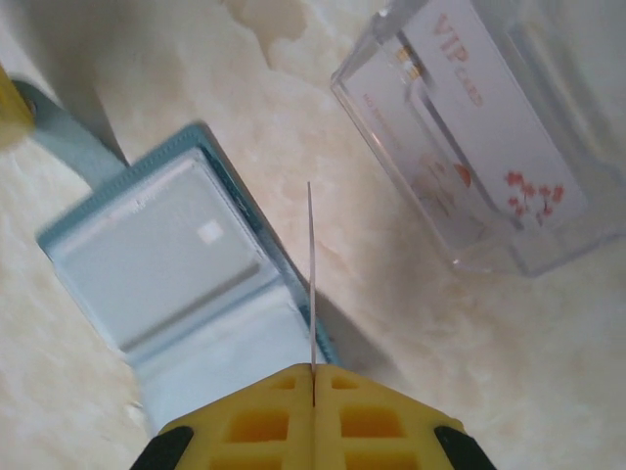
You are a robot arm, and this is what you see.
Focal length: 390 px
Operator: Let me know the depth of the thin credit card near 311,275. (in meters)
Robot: I'd say 0.188 m.
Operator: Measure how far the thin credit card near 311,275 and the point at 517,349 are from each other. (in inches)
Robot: Roughly 4.2 in in a straight line.
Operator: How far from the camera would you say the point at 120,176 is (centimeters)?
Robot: Estimated at 18.2 cm.
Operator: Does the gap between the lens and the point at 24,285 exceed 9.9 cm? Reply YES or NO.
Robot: YES
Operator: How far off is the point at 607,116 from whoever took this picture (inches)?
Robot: Its depth is about 6.4 in.
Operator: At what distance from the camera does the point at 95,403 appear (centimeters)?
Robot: It's roughly 21.3 cm from the lens.
